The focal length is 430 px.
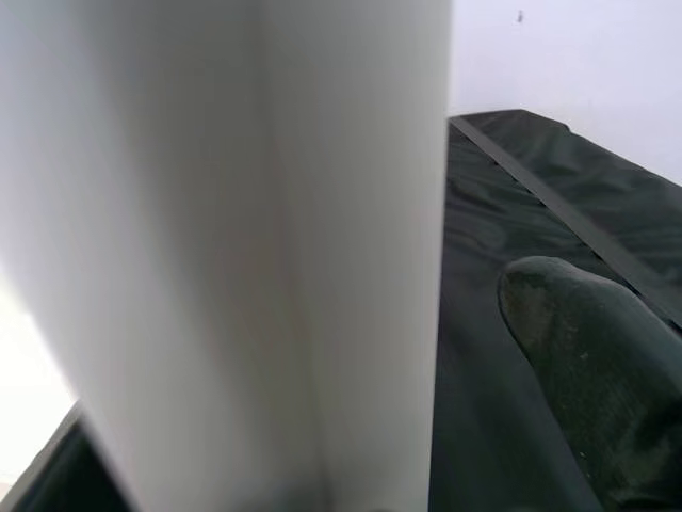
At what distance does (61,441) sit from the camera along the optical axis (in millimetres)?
64

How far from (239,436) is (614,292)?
71mm

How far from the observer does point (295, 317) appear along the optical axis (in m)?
0.065

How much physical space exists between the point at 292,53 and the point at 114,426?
0.065 metres

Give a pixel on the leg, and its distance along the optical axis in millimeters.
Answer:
(268, 245), 56 millimeters

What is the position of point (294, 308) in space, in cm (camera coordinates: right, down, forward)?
(-0.7, 0.9, 6.4)

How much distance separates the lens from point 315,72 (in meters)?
0.072

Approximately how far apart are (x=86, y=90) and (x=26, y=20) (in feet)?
0.056

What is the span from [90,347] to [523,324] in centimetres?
7.4

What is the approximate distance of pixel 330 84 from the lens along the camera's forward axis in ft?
0.258

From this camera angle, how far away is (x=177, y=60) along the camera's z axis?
0.045m

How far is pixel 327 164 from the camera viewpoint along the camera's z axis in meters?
0.074

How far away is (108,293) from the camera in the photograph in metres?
0.060

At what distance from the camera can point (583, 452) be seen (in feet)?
0.225

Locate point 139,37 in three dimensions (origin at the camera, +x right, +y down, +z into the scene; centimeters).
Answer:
(-2.8, -2.9, 6.0)
